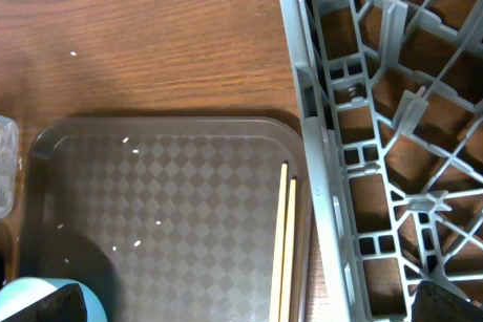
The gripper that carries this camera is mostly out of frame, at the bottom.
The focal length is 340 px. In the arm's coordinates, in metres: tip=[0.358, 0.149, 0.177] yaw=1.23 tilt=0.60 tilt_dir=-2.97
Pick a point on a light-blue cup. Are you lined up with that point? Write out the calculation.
Light-blue cup: at (25, 290)
Where the gripper would land if lowered straight down: (327, 250)
Gap right in the picture ~ -0.263 m
Gap up in the picture ~ -0.040 m
Picture right, in the arm's axes = (cos(yaw), sin(yaw)) = (cos(1.23), sin(1.23)) = (0.334, 0.942)
Picture up, in the arm's axes = (-sin(yaw), cos(yaw)) = (-0.942, 0.334)
Move = gap right * picture right + gap up * picture up = -0.263 * (0.334, 0.942) + (-0.040) * (-0.942, 0.334) = (-0.050, -0.261) m
Goal = tip + move = (0.358, 0.149) + (-0.050, -0.261) = (0.308, -0.112) m
Distance to move = sqrt((-0.050)**2 + (-0.261)**2) = 0.266 m
Lined up (within 0.02 m)? 0.266 >= 0.02, so no
